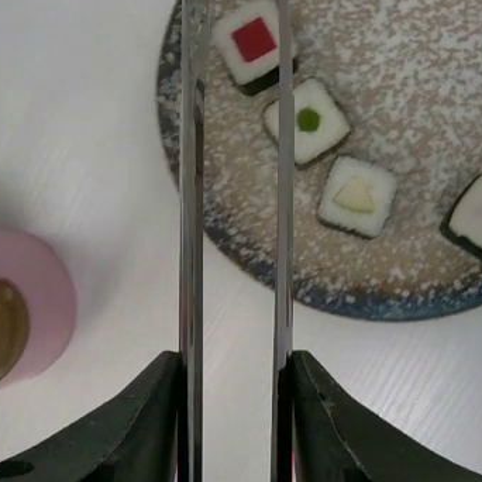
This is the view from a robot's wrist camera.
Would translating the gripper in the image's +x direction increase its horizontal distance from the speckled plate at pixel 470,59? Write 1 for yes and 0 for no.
0
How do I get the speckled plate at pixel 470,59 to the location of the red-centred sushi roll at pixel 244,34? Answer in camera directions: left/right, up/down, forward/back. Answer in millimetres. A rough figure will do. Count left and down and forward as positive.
134, -10, -9
